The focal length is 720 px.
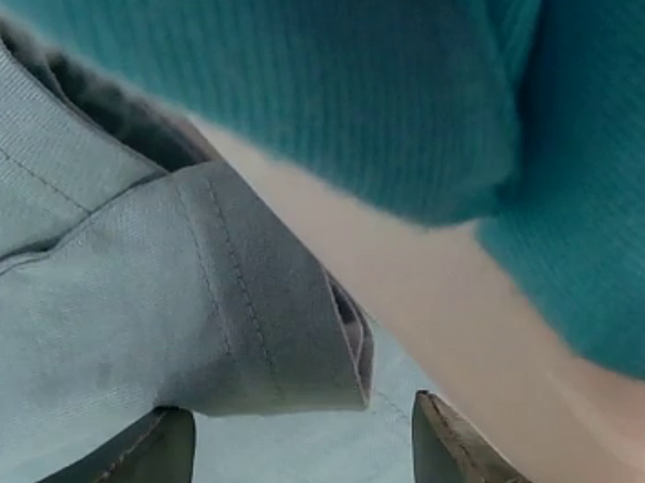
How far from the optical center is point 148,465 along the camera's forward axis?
0.349 ft

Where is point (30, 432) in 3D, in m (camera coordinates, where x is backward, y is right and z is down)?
(-0.176, -0.073, 0.048)

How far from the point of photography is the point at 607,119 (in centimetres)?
4.5

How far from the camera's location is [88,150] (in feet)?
0.491

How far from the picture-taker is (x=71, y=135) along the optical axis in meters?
0.149

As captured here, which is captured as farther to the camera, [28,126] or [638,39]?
[28,126]

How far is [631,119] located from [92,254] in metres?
0.134

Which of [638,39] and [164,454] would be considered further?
[164,454]

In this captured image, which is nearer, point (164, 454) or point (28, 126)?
point (164, 454)

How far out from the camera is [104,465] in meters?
0.101

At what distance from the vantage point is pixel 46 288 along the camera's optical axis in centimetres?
16.1

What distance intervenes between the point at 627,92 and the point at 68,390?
157 millimetres

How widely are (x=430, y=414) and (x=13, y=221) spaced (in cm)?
9.6

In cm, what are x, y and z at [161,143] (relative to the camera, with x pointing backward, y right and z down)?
(-15.7, -3.4, -2.1)

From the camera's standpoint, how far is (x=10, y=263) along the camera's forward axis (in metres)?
0.158

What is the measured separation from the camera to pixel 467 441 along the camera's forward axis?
0.110 metres
